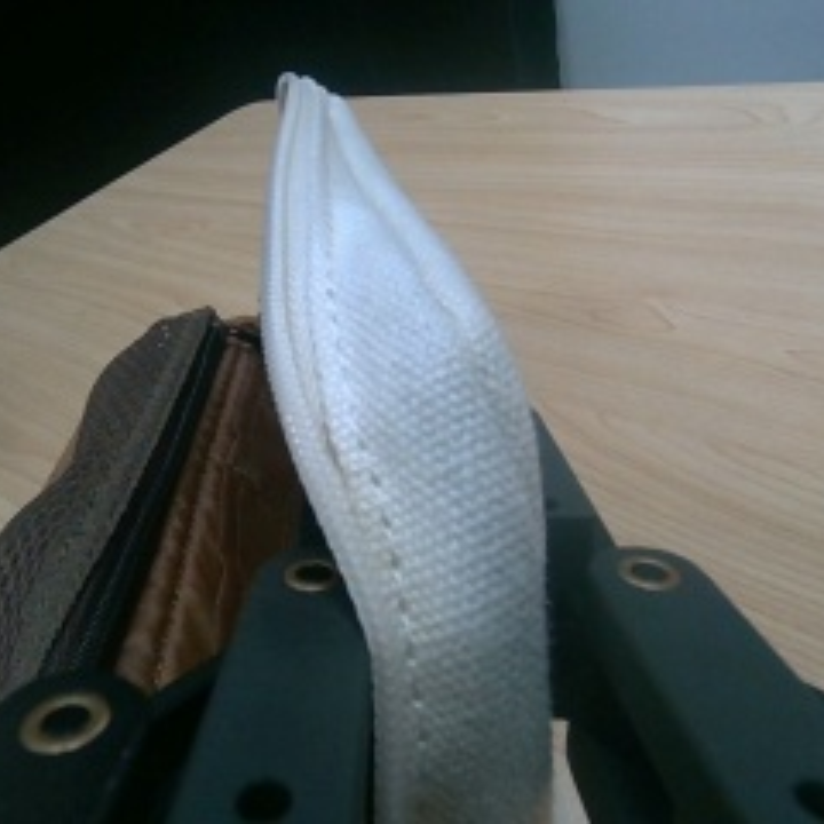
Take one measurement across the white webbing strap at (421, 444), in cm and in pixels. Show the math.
Actual size ≈ 2.4 cm
Edges: (301, 474), (528, 419)
Apparent size = sqrt((528 - 301)^2 + (474 - 419)^2) = 234 px
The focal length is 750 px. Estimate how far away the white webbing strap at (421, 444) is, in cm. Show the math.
Distance = focal length * actual size / apparent size = 750 * 2.4 / 234 = 7.7 cm
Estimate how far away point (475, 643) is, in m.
0.069
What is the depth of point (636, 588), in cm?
7.0
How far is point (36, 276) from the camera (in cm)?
48.2
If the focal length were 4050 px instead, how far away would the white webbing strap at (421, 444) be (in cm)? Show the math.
Distance = focal length * actual size / apparent size = 4050 * 2.4 / 234 = 41.5 cm
